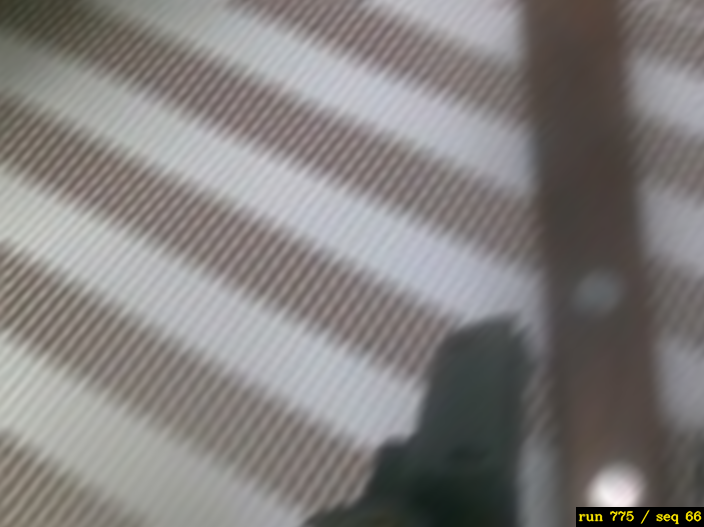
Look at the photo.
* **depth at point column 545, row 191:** 126 mm
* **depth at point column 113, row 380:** 135 mm
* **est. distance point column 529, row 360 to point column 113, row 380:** 64 mm
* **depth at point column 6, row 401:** 137 mm
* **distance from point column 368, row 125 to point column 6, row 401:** 67 mm
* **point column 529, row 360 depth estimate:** 99 mm
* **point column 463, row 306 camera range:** 129 mm
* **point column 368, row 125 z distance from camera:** 149 mm
